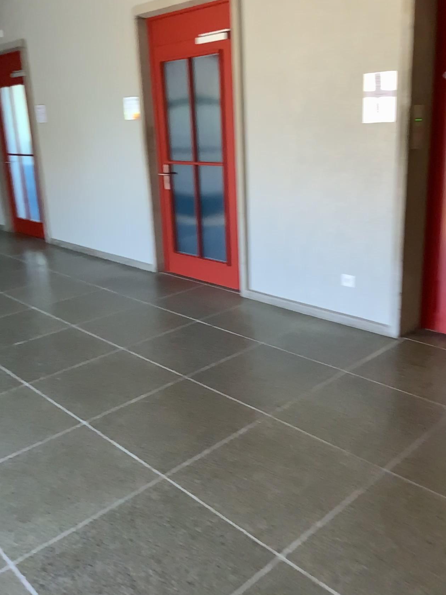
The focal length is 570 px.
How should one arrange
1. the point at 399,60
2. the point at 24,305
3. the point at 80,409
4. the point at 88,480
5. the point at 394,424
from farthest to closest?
the point at 24,305
the point at 399,60
the point at 80,409
the point at 394,424
the point at 88,480

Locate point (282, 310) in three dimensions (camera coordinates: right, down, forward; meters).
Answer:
(0.47, 0.10, 4.45)

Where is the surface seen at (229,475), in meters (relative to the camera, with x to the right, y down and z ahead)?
(0.03, 0.77, 2.49)

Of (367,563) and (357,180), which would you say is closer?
(367,563)

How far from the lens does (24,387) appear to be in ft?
11.1

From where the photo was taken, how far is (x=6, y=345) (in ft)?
13.2

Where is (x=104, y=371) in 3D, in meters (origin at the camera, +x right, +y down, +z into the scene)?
(-0.74, 0.46, 3.55)

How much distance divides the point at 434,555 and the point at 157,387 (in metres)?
1.76

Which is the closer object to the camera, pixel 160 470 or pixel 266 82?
pixel 160 470

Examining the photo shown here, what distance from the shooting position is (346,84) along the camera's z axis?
145 inches

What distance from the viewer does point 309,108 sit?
3935 mm

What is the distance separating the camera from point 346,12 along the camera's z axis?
3540 mm

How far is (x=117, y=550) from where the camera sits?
2.09 metres

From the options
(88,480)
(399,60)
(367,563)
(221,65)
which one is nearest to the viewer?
(367,563)

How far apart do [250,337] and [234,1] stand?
8.24ft

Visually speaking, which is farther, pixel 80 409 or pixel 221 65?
pixel 221 65

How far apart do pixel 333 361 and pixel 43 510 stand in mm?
1923

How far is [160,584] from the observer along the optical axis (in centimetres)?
193

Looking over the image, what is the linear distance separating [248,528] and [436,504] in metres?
0.74

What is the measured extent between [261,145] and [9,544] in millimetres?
3229

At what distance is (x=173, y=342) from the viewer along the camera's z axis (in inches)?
156

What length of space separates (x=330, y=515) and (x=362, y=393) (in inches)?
40.7

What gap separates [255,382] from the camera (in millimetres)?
3314
